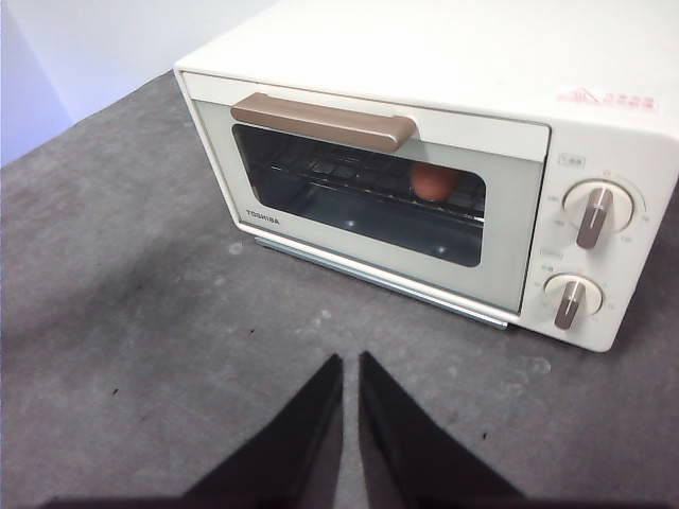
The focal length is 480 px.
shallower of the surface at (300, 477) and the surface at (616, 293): The surface at (300, 477).
